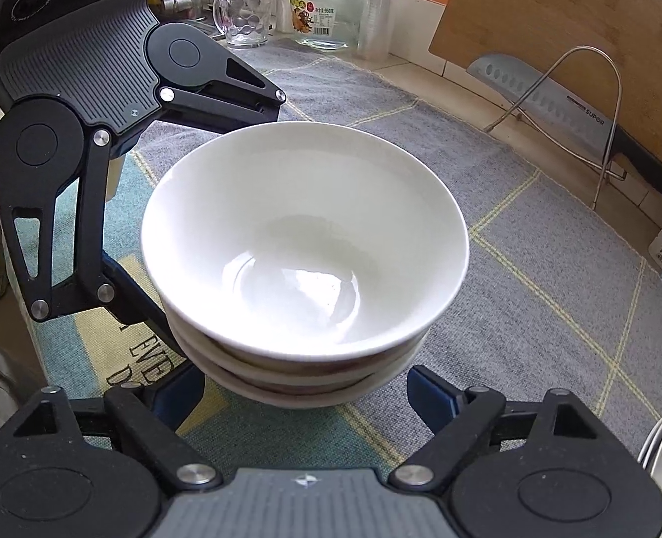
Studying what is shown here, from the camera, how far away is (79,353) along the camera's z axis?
167 millimetres

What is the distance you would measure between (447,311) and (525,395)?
70 mm

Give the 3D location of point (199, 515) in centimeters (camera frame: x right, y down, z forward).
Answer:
(-1.8, 3.6, 4.2)

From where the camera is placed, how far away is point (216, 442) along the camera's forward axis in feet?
0.498

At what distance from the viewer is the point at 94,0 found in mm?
103

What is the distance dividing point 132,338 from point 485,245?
0.238m

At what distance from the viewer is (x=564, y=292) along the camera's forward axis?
0.235 metres

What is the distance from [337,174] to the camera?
15.7cm

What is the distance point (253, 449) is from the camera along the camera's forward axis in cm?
15.3

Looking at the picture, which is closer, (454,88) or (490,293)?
(490,293)

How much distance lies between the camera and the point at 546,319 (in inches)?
8.54

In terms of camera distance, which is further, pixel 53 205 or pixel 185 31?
pixel 185 31

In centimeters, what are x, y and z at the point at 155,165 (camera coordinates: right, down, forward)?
(-14.2, -8.6, 26.9)

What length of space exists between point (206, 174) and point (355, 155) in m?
0.062

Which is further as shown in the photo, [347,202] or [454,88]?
[454,88]

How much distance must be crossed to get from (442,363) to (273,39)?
1.747 feet

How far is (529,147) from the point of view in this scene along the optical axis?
367 mm

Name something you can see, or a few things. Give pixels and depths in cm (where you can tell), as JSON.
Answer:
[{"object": "wooden cutting board", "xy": [567, 26], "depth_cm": 26.8}, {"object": "cleaver", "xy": [562, 105], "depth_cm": 30.2}, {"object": "glass mug", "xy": [244, 16]}]
